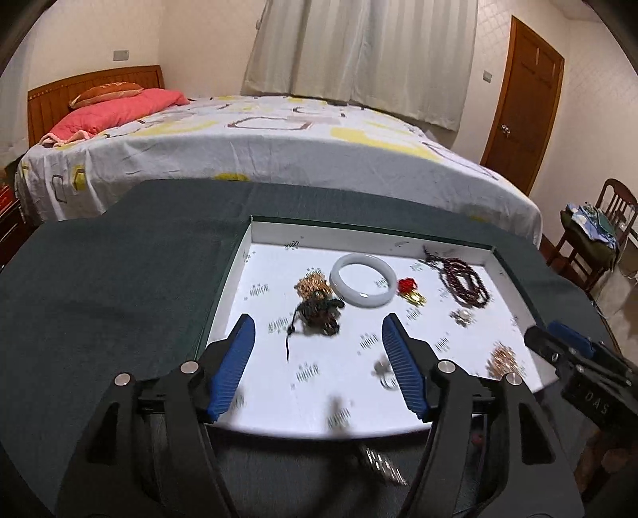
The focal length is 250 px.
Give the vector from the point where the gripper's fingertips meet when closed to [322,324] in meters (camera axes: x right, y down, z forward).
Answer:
(0.003, 0.020, 0.067)

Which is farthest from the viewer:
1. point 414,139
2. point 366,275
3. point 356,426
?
point 414,139

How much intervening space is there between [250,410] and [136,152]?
626 mm

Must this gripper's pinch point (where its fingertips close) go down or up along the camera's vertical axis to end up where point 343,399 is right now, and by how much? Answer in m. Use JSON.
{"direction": "down", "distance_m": 0.066}

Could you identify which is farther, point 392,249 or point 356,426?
point 392,249

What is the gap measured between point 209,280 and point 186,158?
38.4 centimetres

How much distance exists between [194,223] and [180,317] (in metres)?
0.153

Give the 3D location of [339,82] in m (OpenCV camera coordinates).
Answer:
(0.142, -1.220, 1.398)

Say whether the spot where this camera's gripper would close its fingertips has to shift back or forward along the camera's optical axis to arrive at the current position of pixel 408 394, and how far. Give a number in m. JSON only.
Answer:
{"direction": "back", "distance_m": 0.058}

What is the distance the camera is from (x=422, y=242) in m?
0.281

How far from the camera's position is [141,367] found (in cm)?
14.1

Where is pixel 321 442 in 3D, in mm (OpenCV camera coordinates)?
(2, 120, 127)

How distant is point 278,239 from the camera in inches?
10.75

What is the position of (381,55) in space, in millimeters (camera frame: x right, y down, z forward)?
(433, -1408, 1242)

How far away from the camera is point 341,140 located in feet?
1.515

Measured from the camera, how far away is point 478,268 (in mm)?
296

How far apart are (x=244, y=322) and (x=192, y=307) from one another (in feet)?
0.398

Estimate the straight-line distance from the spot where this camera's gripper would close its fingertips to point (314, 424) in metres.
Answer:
0.076

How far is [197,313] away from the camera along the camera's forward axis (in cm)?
19.2

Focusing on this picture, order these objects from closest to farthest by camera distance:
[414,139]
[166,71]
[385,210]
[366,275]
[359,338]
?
[359,338] → [366,275] → [385,210] → [414,139] → [166,71]

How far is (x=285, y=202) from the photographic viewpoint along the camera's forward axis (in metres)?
0.396

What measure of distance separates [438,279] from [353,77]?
5.674 ft

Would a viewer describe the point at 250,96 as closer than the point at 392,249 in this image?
No

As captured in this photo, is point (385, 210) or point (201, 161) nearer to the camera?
point (385, 210)

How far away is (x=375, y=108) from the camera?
151.4cm

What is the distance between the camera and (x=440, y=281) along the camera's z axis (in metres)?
0.265

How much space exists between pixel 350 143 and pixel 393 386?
0.439 metres
